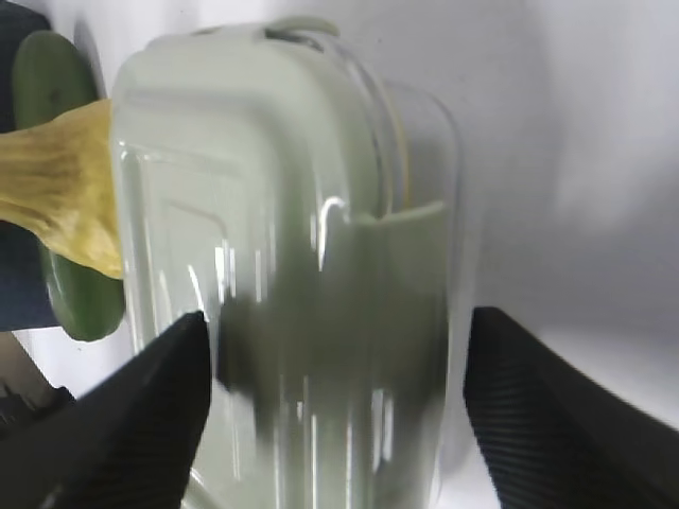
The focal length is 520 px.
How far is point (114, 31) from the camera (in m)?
0.276
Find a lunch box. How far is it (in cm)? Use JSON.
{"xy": [288, 275], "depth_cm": 9.8}
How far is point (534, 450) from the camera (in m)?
0.086
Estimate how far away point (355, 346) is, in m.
0.097
